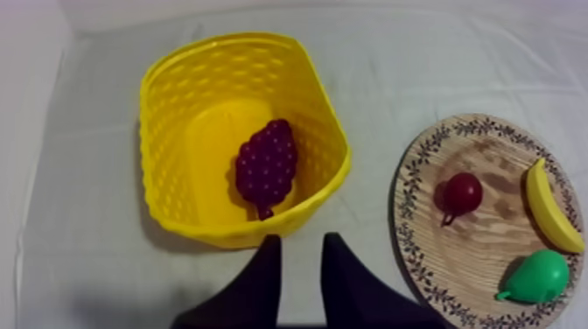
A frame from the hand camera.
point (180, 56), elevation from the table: 10.3 centimeters
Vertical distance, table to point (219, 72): 5.7 centimeters
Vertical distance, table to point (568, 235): 4.3 centimeters
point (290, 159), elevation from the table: 4.1 centimeters
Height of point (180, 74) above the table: 8.0 centimeters
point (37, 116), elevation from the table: 1.7 centimeters
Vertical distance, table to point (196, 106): 1.8 centimeters
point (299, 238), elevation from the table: 0.0 centimeters
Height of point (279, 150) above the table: 4.9 centimeters
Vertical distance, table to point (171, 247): 0.0 centimeters
